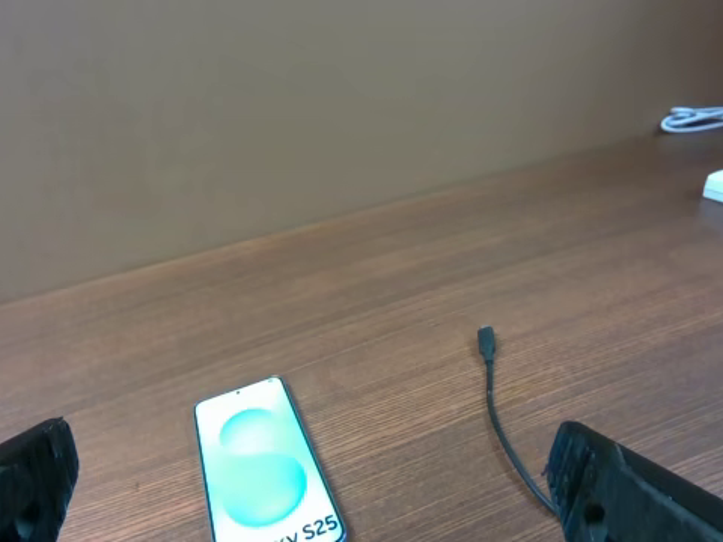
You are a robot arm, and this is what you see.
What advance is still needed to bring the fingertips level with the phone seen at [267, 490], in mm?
131 mm along the approach axis.
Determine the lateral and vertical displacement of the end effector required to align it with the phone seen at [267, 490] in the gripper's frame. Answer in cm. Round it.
In the gripper's own frame, pointing the fingers straight at the phone seen at [267, 490] calls for a shift of 3 cm left and 17 cm down.
